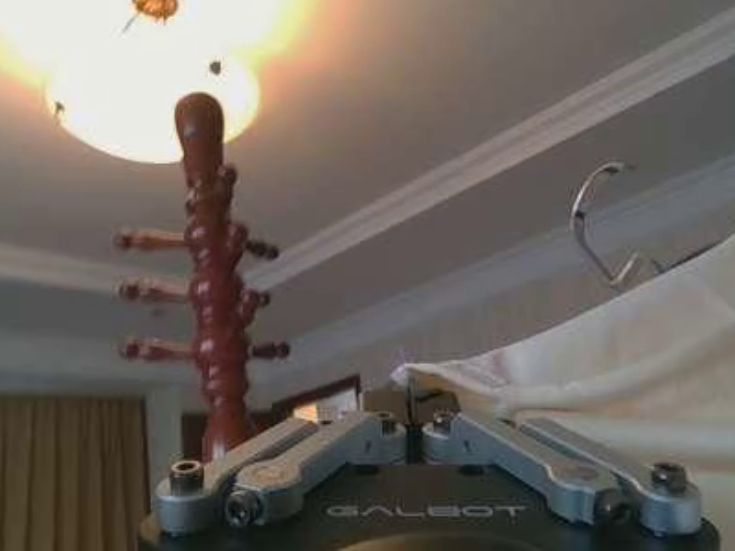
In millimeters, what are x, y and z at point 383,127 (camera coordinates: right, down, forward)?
(65, -631, 3031)

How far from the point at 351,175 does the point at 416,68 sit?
0.83 m

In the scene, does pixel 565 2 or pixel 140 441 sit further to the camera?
pixel 140 441

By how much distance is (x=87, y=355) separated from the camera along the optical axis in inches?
183.62

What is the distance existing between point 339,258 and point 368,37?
1.74 metres

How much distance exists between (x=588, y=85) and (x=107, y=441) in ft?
13.53

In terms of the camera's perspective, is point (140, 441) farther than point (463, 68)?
Yes

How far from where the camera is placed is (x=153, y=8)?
2.10 meters

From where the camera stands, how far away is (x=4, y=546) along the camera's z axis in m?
4.52

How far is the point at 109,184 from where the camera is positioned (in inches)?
122.41

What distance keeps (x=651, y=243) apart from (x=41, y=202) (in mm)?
2972

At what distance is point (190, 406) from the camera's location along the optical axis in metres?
5.11

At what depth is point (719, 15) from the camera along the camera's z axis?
2.61 m

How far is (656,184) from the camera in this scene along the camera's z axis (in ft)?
12.04

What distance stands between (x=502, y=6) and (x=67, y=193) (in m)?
2.01

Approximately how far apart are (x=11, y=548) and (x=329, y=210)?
299.5cm

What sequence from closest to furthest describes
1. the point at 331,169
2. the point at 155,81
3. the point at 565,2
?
the point at 155,81 < the point at 565,2 < the point at 331,169

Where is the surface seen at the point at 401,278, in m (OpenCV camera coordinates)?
(0.209, 0.013, 4.475)

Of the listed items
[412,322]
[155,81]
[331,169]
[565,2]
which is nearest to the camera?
[155,81]

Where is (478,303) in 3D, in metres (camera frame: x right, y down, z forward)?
(0.684, 0.172, 4.463)

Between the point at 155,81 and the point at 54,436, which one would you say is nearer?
the point at 155,81

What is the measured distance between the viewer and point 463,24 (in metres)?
2.46

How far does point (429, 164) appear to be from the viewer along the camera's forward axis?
3.41 metres
